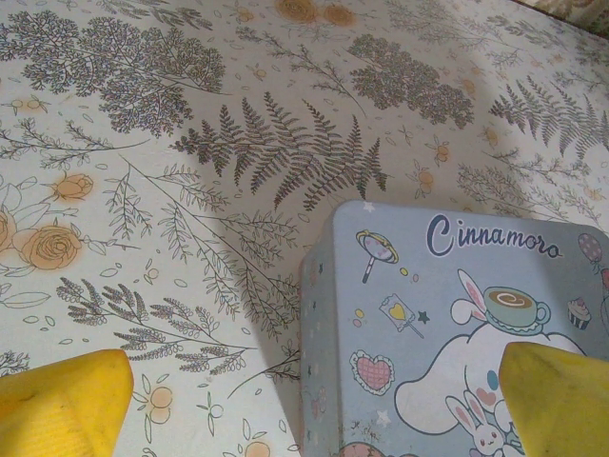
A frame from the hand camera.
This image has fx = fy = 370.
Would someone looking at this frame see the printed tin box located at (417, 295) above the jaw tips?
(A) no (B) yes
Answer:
(B)
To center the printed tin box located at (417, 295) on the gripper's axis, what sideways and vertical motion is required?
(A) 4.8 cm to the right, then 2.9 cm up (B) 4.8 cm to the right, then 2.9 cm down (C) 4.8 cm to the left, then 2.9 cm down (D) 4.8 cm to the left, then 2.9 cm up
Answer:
(B)
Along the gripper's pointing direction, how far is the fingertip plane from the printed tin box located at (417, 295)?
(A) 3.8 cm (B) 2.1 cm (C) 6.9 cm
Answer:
(C)
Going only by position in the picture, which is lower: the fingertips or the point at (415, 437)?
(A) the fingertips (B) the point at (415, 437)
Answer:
(B)
